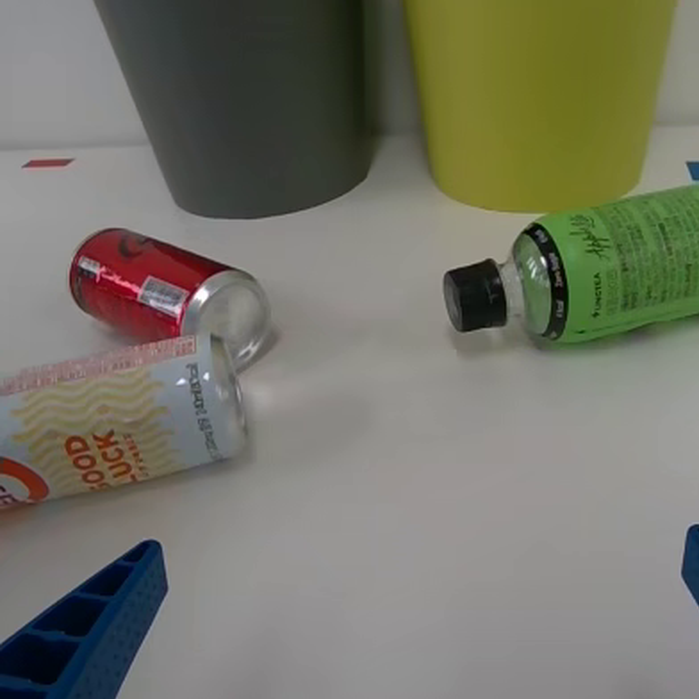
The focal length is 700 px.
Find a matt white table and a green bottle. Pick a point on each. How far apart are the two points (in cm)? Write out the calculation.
Matt white table: at (464, 637), depth ≈ 22.3 cm
Green bottle: at (676, 254), depth ≈ 31.5 cm
Gap in the image plane ≈ 16.9 cm
Depth gap = 31.5 - 22.3 = 9.2 cm
Straight-line distance = sqrt(gap in the image plane^2 + depth gap^2) = sqrt(16.9^2 + 9.2^2) = 19.2 cm
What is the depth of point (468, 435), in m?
0.299
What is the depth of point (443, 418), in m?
0.310
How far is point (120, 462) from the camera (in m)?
0.265
